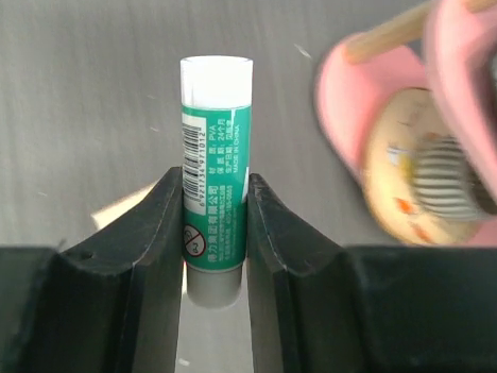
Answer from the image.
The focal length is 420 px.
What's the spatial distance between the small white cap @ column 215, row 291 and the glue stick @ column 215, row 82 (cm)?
6.2
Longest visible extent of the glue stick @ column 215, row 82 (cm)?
7.4
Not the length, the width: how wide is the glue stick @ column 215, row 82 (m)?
0.018
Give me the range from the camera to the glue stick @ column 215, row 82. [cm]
10.5
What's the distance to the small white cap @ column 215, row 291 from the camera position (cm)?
12.2
